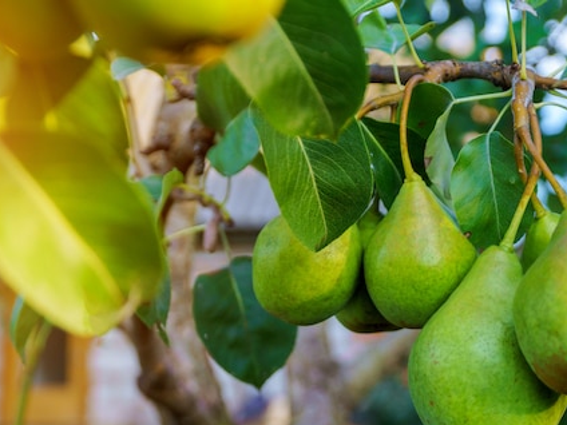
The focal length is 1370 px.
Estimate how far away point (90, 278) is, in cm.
40.9
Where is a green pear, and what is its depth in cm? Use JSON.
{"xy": [483, 372], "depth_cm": 57.5}
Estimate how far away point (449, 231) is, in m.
0.65
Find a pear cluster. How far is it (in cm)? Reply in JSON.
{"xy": [490, 313], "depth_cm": 58.8}
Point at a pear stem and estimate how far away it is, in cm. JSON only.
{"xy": [532, 131], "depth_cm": 60.3}
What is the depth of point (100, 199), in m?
0.41
